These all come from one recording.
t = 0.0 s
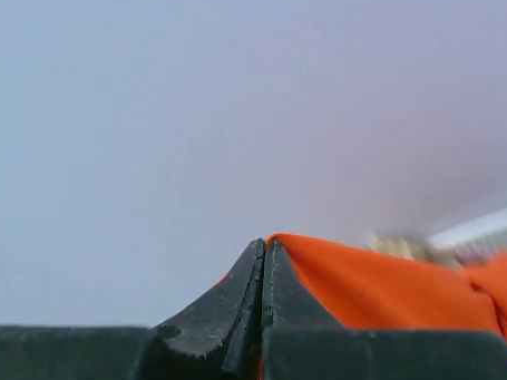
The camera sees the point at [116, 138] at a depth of 386mm.
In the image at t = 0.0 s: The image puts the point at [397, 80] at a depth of 378mm.
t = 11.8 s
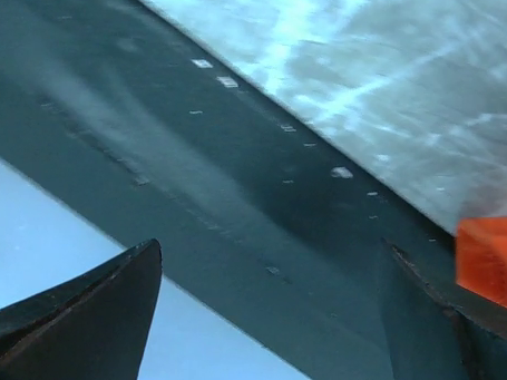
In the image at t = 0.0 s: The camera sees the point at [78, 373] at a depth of 32mm.
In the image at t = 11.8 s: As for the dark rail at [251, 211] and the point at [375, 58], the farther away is the dark rail at [251, 211].
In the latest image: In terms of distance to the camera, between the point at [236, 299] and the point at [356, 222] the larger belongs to the point at [236, 299].
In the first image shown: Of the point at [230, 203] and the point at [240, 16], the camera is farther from the point at [230, 203].
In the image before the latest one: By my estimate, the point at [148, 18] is 323mm from the camera.
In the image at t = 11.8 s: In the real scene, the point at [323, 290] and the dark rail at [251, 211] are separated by 48mm, point to point.
